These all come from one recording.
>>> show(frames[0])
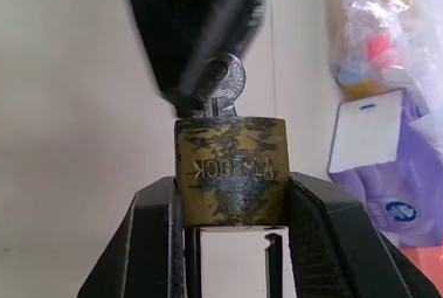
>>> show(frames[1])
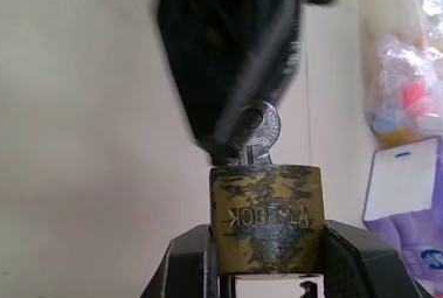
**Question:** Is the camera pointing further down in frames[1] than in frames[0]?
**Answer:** No.

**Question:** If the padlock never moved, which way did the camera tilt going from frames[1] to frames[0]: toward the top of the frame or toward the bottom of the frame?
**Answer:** Toward the bottom of the frame.

